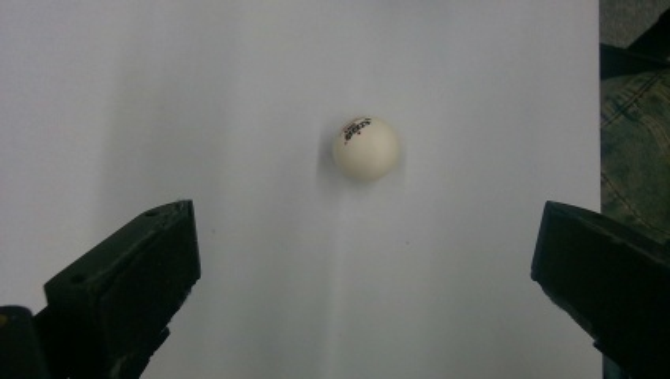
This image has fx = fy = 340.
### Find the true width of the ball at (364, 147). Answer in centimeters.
3.7 cm

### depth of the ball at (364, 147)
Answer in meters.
0.194 m

